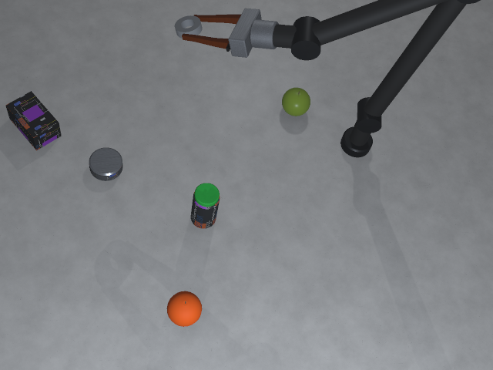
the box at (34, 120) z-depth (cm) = 180
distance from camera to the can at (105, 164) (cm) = 180
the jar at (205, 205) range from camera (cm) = 167
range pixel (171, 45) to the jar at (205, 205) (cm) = 61
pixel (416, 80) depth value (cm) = 211
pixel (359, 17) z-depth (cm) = 147
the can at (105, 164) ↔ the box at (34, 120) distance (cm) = 22
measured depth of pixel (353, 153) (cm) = 192
